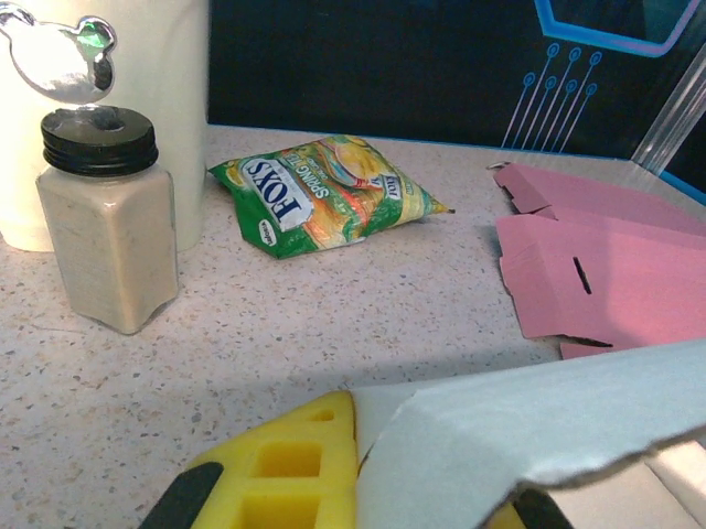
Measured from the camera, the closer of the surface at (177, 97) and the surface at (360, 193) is the surface at (177, 97).
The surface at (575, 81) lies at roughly 0.589 meters from the camera.
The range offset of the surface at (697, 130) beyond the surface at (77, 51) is 0.446 meters.
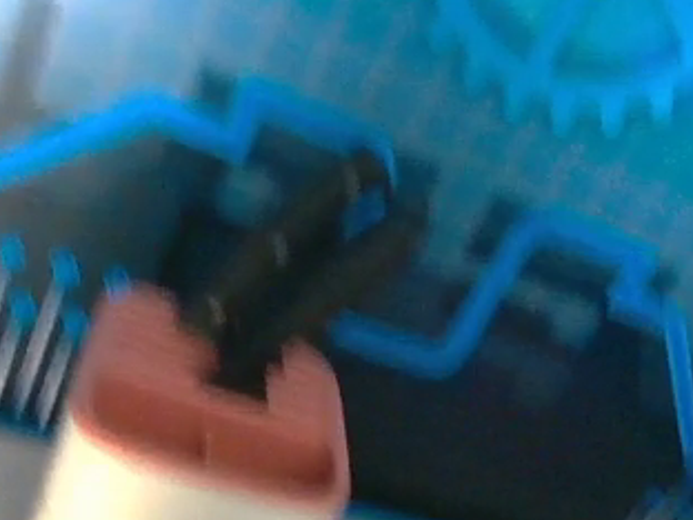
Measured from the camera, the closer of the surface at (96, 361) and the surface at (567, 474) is the surface at (96, 361).
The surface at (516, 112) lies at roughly 0.592 meters from the camera.
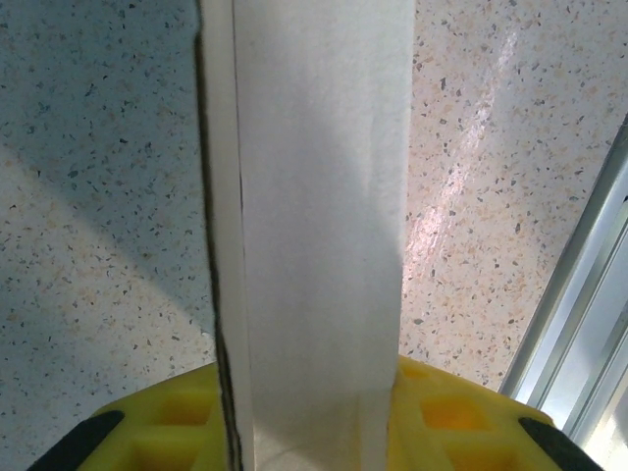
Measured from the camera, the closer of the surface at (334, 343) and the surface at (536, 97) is the surface at (334, 343).
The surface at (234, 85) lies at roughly 0.056 meters from the camera.
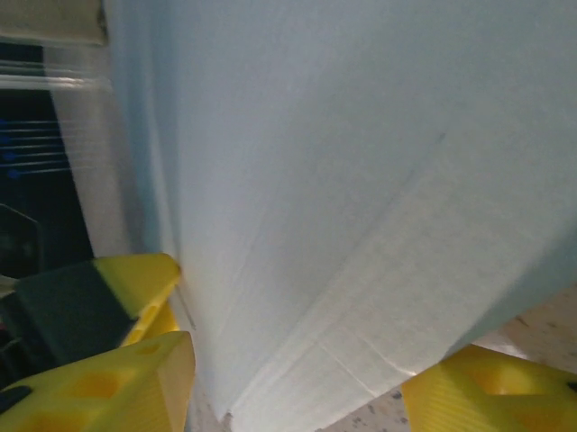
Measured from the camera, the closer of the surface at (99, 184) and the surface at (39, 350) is the surface at (39, 350).
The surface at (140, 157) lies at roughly 0.307 meters from the camera.
